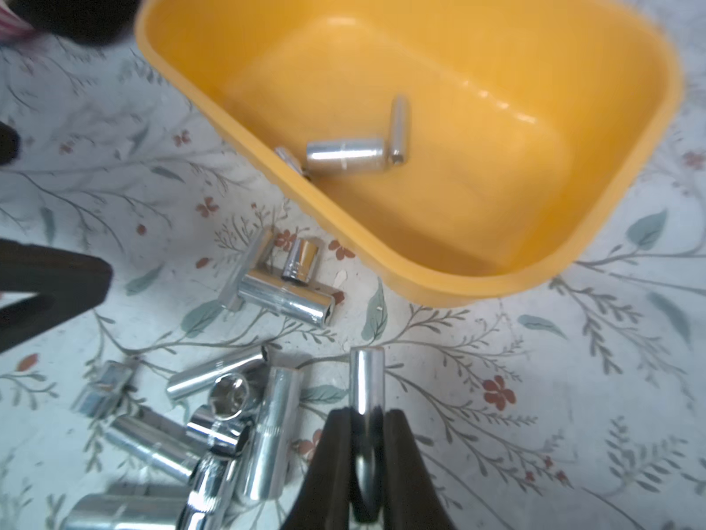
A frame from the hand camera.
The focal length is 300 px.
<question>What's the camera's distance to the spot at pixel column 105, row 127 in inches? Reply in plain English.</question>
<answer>Looks like 9.1 inches.</answer>
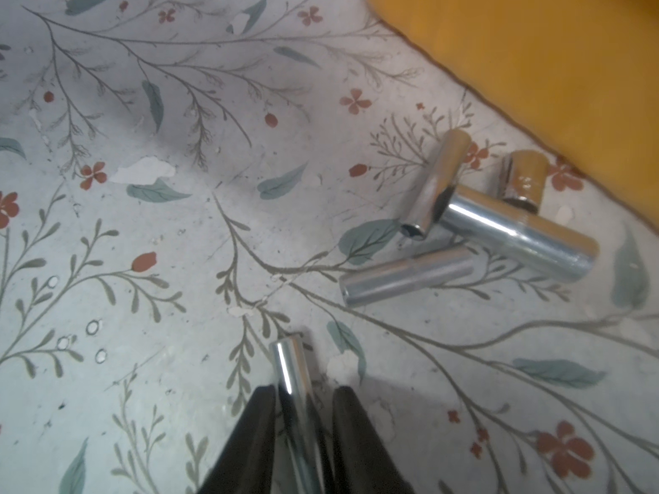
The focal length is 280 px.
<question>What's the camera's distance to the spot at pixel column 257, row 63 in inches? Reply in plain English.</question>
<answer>Looks like 5.9 inches.</answer>
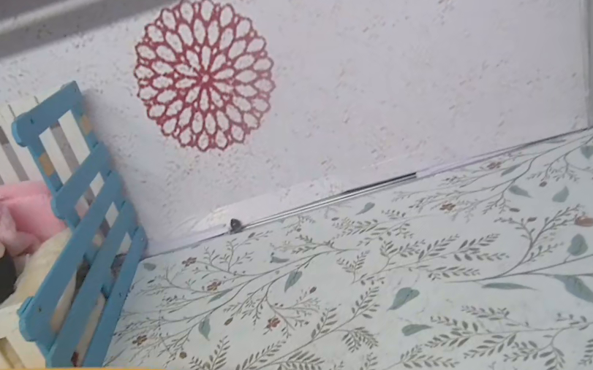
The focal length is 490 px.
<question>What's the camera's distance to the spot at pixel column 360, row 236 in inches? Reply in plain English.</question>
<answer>Looks like 20.6 inches.</answer>
